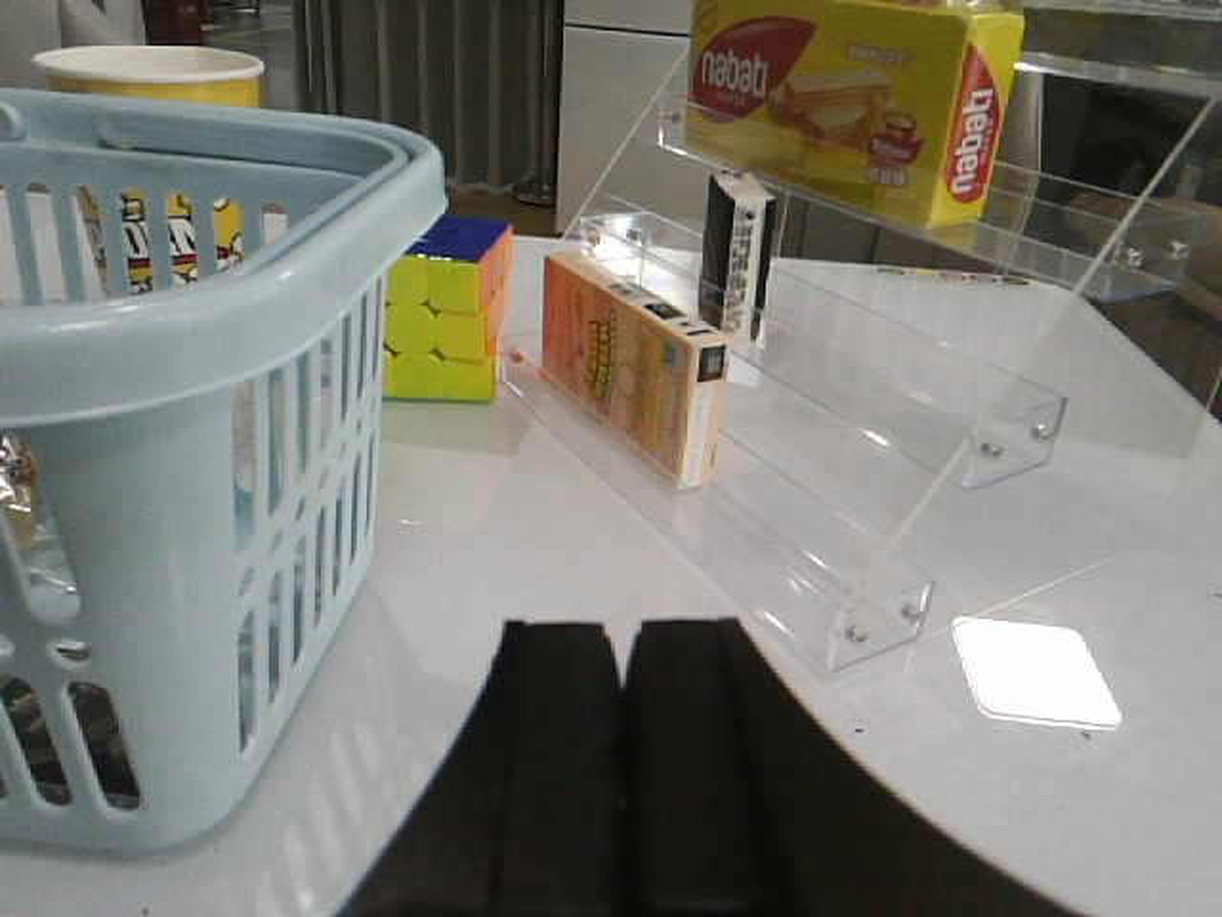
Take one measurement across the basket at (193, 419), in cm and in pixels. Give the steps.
Physical size ≈ 25.2 cm
Opposite edges: (222, 109), (222, 816)
Size in pixels = 816 − 109 = 707 px
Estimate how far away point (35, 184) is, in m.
0.376
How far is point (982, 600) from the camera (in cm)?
43.2
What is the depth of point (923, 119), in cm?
42.2
